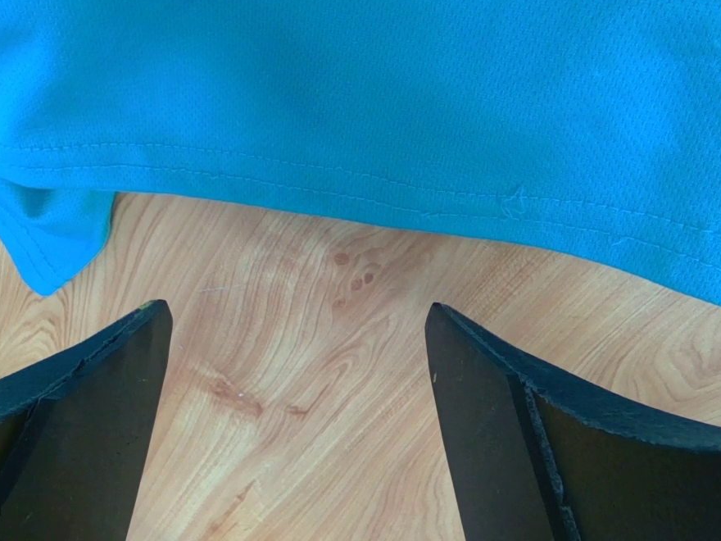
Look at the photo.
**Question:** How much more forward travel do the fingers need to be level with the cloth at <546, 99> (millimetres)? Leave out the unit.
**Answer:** 31

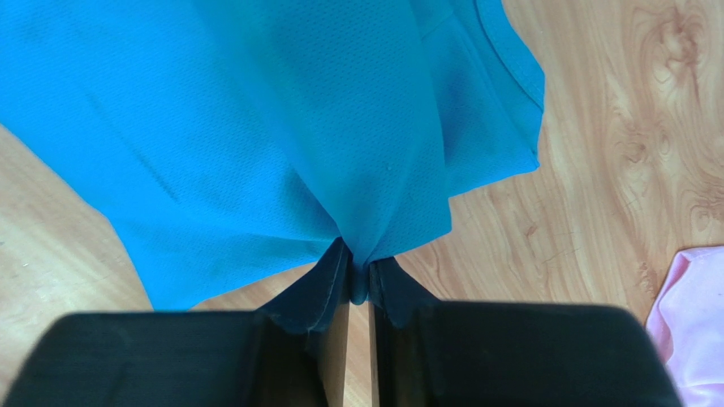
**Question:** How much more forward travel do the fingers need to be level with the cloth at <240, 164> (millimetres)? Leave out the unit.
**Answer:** 38

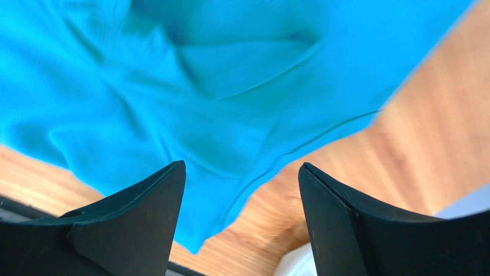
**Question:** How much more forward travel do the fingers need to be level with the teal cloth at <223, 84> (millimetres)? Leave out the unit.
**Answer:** 59

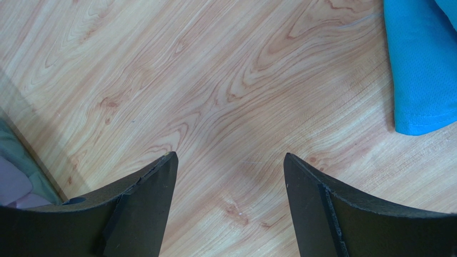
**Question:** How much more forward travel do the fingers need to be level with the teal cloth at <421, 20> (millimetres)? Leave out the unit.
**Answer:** 85

